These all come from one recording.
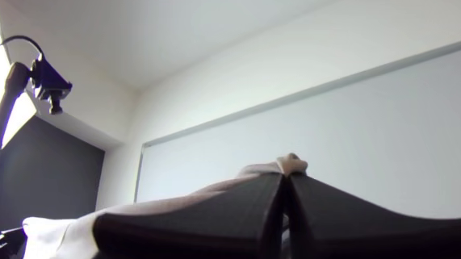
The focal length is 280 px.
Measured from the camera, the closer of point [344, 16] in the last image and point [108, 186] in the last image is point [344, 16] in the last image.
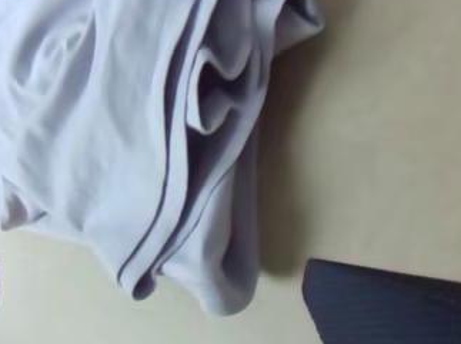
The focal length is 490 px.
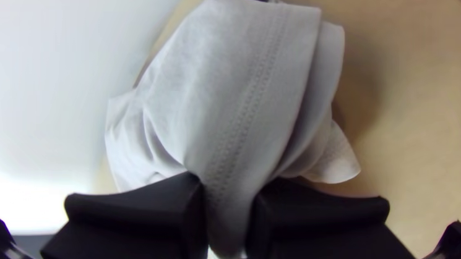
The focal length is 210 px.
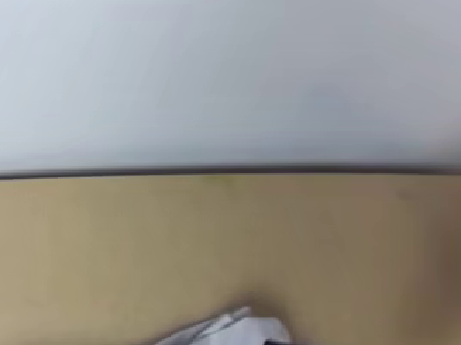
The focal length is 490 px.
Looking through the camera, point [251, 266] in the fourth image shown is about 55.7 centimetres away.
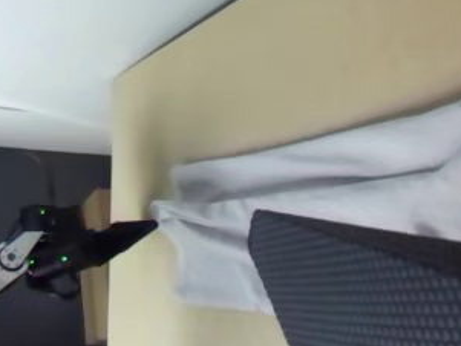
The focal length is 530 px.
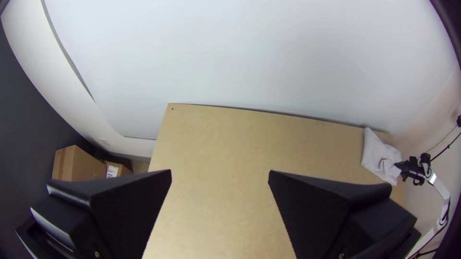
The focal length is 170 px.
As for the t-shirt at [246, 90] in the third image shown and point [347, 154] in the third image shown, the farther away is point [347, 154] in the third image shown.
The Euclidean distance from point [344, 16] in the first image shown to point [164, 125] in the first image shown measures 100.2 centimetres.
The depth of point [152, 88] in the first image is 167.9 centimetres.
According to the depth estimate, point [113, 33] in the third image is 24.1 centimetres from the camera.
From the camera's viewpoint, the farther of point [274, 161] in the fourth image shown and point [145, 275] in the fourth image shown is point [274, 161] in the fourth image shown.
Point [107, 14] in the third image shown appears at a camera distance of 21.2 centimetres.
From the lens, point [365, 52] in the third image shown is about 9.5 centimetres away.
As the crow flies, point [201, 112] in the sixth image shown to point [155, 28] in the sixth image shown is 32.4 centimetres.
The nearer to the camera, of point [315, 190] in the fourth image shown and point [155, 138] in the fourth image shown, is point [155, 138] in the fourth image shown.
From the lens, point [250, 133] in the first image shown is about 102.7 centimetres away.
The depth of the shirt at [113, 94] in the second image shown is 23.9 centimetres.
